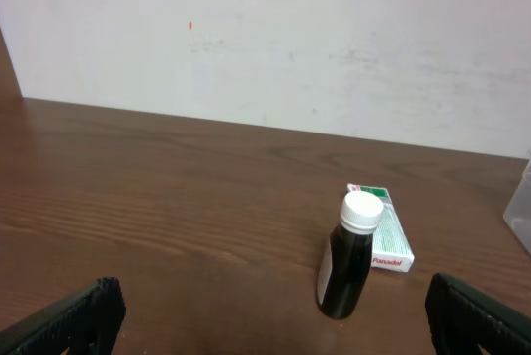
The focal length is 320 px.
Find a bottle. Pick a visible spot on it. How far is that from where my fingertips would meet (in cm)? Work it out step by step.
Where the fingertips would meet: at (265, 291), depth ≈ 9.5 cm
Bottle: at (342, 274), depth ≈ 25.3 cm
Forward = object depth - fingertip depth = 25.3 - 9.5 = 15.8 cm
Right of the fingertips ≈ 6.0 cm
Down from the fingertips ≈ 4.2 cm
Total distance = sqrt(forward^2 + right^2 + down^2) = sqrt(15.8^2 + 6.0^2 + 4.2^2) = 17.4 cm
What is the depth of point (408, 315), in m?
0.288
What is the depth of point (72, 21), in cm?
55.8
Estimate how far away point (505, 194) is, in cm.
48.8
